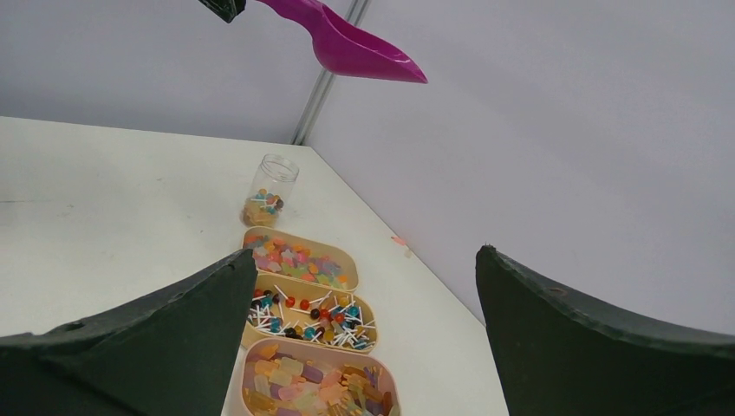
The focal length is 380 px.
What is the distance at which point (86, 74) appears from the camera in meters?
0.656

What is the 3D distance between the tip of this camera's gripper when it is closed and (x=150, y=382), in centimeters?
8.7

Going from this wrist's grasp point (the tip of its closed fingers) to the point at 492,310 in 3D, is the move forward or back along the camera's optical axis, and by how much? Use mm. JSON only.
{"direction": "back", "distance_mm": 20}

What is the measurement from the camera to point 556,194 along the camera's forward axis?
638 mm

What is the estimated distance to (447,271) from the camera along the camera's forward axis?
2.574 feet

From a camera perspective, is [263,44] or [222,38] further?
[263,44]

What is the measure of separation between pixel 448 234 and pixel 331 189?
298 millimetres

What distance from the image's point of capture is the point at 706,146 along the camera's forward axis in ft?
1.665

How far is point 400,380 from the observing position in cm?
52.5

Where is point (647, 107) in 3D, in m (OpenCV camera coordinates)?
(0.414, -0.153, 0.549)

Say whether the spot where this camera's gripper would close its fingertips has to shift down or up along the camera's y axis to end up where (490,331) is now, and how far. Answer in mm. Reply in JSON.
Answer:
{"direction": "down", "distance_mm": 25}

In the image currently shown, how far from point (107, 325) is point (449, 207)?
736mm

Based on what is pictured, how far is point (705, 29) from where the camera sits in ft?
1.653

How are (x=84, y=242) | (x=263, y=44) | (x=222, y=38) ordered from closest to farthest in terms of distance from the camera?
(x=84, y=242)
(x=222, y=38)
(x=263, y=44)

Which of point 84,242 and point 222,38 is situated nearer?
point 84,242

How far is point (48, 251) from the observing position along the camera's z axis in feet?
1.408

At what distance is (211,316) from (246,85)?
86.6 cm

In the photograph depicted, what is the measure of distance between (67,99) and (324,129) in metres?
0.547

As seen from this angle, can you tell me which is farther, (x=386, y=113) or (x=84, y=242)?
(x=386, y=113)

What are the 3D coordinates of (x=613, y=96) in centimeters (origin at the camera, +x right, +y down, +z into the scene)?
(38.2, -17.9, 57.7)

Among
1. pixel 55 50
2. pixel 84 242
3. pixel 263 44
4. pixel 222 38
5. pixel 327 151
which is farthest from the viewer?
pixel 327 151

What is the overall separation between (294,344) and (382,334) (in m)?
0.185

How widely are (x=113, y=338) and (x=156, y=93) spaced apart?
0.826 metres

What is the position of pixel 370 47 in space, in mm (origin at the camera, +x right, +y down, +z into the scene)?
(2, -149, 338)

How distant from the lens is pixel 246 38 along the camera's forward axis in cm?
80.7

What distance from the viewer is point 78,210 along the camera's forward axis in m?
0.494

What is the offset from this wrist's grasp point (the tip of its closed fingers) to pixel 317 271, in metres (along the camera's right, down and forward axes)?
(-0.079, 0.078, 0.446)
